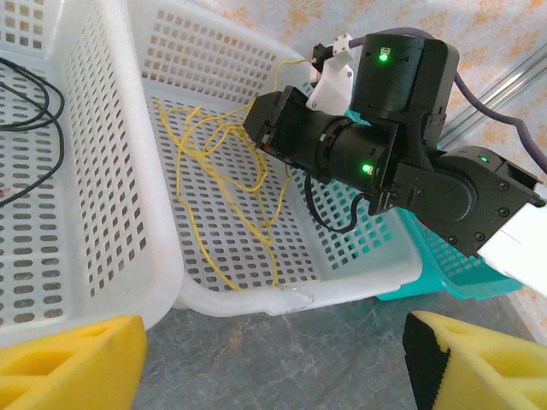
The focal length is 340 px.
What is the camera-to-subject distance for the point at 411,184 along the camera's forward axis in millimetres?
242

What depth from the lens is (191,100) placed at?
1.445 feet

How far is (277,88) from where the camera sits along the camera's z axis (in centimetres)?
48.3

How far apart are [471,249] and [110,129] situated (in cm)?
26.7

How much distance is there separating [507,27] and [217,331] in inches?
25.98

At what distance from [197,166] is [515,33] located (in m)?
0.599

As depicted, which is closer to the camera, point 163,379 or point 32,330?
point 32,330

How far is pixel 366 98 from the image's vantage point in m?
0.255

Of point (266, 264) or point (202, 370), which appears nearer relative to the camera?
point (202, 370)

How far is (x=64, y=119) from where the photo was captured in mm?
306

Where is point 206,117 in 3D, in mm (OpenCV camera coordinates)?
(-82, -115, 437)

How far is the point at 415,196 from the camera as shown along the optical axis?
24.1 centimetres

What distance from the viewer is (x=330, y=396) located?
1.019 ft

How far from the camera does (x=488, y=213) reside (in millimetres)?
219

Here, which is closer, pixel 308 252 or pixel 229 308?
pixel 229 308

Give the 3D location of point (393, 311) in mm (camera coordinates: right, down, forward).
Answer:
(159, 135, 429)

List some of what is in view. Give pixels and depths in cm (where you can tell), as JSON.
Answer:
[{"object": "teal basket", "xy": [432, 260], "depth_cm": 33.0}, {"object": "table", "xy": [257, 328], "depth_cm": 31.1}, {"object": "black cables", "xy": [60, 137]}]

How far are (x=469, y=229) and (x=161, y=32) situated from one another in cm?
36.4
